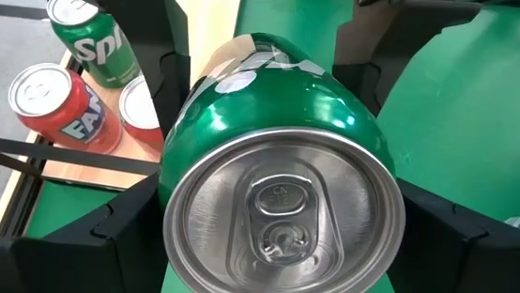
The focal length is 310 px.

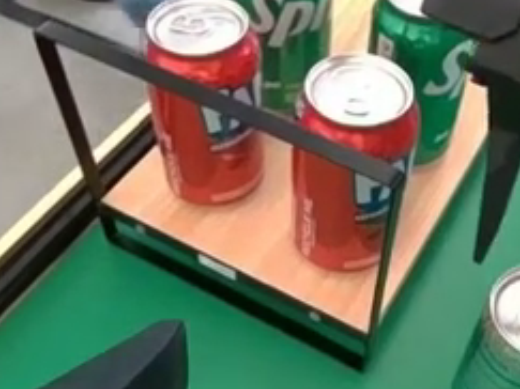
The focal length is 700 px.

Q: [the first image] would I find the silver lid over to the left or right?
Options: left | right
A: left
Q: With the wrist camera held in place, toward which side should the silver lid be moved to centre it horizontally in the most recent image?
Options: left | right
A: left
